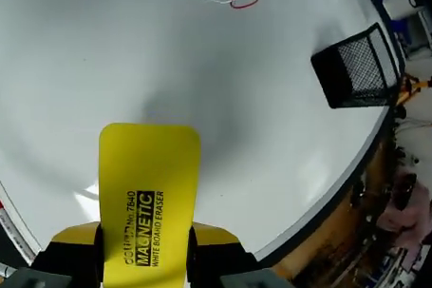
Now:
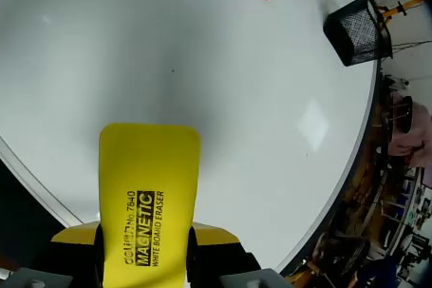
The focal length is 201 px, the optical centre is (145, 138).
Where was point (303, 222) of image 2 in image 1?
hidden
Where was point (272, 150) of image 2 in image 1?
hidden
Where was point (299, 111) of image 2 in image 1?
[231, 138]
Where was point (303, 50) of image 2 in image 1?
[266, 71]
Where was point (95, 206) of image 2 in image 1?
[4, 160]
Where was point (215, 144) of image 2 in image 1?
hidden
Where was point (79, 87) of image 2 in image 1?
[19, 62]
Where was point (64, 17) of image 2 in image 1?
[32, 3]
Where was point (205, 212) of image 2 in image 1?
[83, 202]
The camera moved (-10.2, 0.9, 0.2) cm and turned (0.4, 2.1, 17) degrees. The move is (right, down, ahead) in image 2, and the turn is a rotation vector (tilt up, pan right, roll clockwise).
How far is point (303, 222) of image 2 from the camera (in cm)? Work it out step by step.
Match in image 1: hidden, so can't triangulate
Depth ≈ 18.0 cm
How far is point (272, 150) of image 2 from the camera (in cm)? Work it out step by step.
Match in image 1: hidden, so can't triangulate
Depth ≈ 17.4 cm
